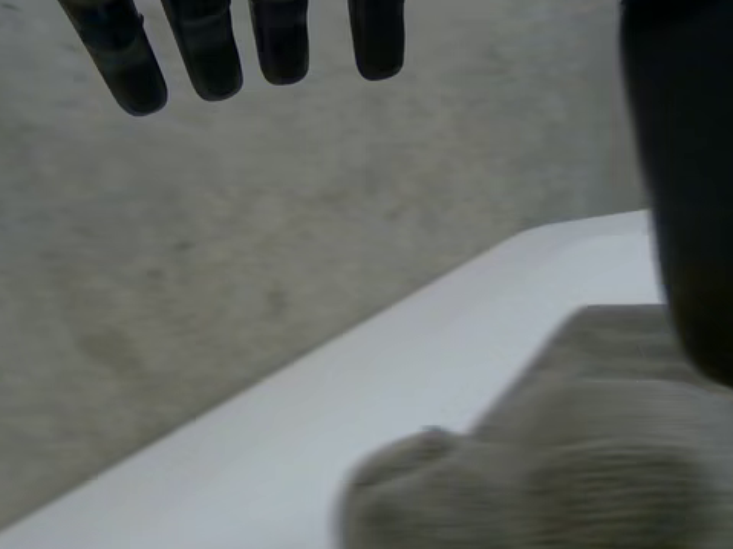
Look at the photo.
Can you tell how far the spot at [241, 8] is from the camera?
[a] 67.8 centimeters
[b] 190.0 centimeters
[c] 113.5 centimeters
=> a
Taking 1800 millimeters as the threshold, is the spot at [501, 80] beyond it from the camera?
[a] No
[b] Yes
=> a
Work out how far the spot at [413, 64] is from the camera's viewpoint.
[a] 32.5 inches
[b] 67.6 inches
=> a
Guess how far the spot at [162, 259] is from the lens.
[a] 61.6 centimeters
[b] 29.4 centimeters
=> a
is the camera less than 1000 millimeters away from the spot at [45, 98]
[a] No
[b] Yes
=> b
